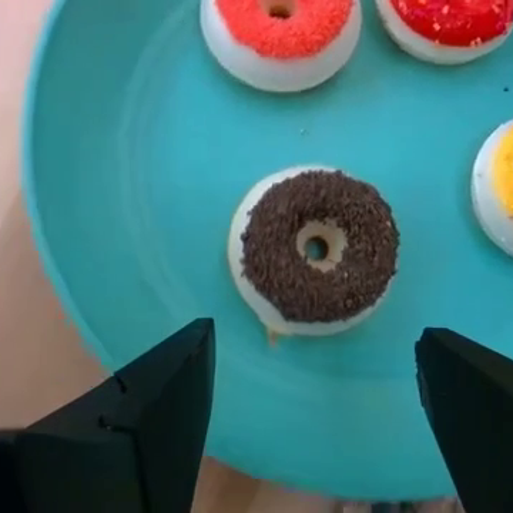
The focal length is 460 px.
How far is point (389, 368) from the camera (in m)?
0.142
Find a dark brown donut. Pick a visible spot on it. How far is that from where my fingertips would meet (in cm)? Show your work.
Where the fingertips would meet: at (321, 341), depth ≈ 11.0 cm
Dark brown donut: at (314, 294), depth ≈ 12.6 cm
Forward = object depth - fingertip depth = 12.6 - 11.0 = 1.6 cm
Right of the fingertips ≈ -0.1 cm
Down from the fingertips ≈ -1.0 cm
Total distance = √(forward² + right² + down²) = √(1.6² + (-0.1)² + (-1.0)²) = 1.9 cm
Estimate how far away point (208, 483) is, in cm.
13.6
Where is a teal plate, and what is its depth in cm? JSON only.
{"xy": [156, 137], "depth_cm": 14.4}
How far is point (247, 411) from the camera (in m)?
0.130
